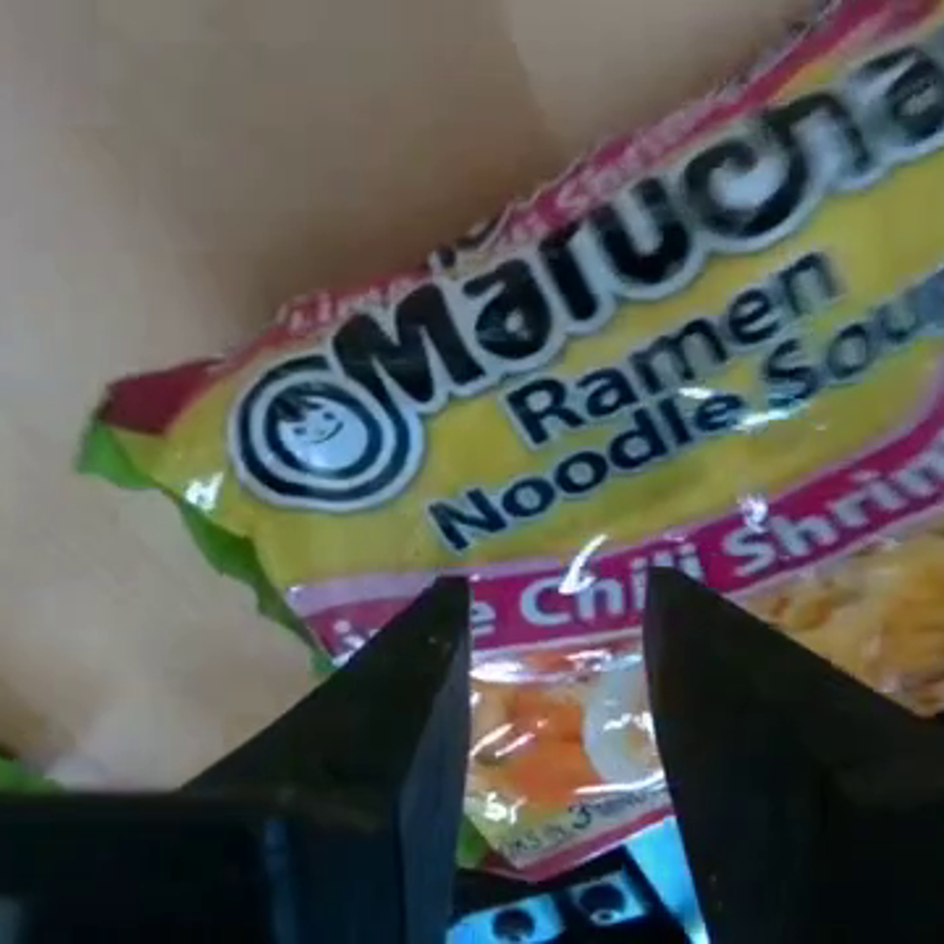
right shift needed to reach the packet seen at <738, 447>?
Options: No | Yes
Yes
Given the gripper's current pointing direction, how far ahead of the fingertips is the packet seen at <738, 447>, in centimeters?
0.7 cm.
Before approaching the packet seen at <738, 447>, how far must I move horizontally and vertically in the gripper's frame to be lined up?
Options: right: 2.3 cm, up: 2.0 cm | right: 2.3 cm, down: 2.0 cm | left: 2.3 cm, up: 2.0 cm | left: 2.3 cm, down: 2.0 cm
right: 2.3 cm, up: 2.0 cm
